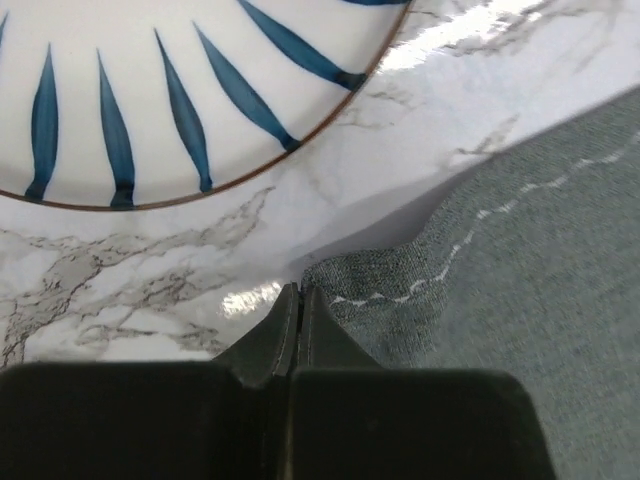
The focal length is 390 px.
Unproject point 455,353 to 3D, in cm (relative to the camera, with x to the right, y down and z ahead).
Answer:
(6.2, 5.1, 18.3)

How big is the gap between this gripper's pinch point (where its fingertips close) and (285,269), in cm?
1.9

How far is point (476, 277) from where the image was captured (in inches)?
6.72

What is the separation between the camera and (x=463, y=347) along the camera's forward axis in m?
0.183

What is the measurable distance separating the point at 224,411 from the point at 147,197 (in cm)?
10.8

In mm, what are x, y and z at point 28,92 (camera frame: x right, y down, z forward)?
(-93, -48, 123)

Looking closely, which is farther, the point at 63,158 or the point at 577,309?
the point at 577,309

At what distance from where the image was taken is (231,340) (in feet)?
0.570

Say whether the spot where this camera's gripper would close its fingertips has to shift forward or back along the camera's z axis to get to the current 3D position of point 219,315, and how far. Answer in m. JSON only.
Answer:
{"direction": "forward", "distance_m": 0.019}

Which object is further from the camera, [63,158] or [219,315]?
[219,315]

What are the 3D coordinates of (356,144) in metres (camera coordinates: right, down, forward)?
(0.013, -0.037, 0.146)

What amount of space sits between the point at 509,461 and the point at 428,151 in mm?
135

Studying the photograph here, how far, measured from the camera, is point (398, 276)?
156 millimetres

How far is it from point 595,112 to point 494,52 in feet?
0.159

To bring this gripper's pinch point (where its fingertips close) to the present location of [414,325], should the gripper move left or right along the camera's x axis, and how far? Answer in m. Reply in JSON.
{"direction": "right", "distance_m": 0.045}

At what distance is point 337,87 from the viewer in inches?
4.99

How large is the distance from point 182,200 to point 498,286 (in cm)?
13.6

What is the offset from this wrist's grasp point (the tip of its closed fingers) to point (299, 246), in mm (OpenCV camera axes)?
(-3, -18, 10)

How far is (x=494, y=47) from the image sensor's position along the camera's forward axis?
138mm

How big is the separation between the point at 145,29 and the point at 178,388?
126 mm

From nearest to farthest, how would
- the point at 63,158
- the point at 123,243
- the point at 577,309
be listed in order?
1. the point at 63,158
2. the point at 123,243
3. the point at 577,309

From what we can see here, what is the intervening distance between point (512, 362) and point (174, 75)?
0.191m

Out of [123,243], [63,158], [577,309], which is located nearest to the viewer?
[63,158]

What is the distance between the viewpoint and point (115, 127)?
129mm

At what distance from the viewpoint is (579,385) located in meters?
0.199

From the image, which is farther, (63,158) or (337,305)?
(337,305)

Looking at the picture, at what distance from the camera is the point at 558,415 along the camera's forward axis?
0.206m
